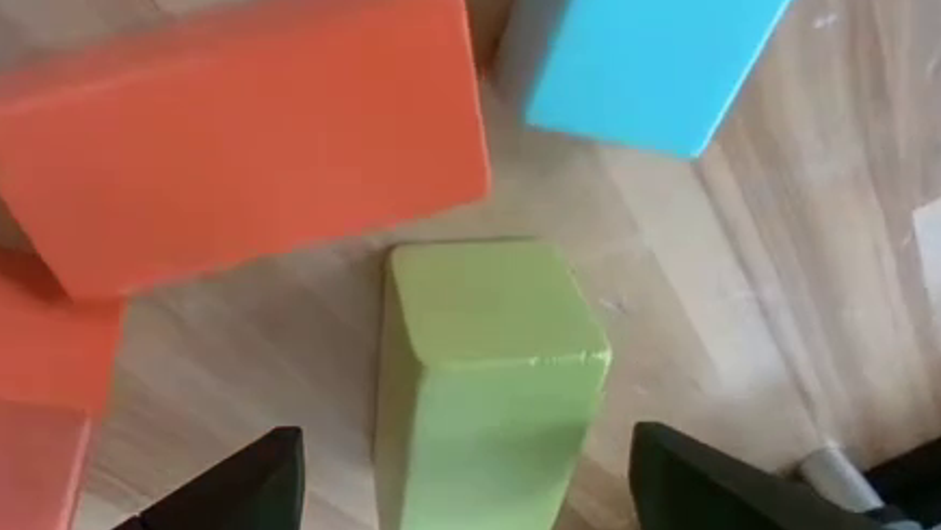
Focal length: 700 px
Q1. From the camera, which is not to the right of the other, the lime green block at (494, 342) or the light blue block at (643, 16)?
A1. the lime green block

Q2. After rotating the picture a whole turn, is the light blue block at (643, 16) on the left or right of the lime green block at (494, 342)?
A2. right

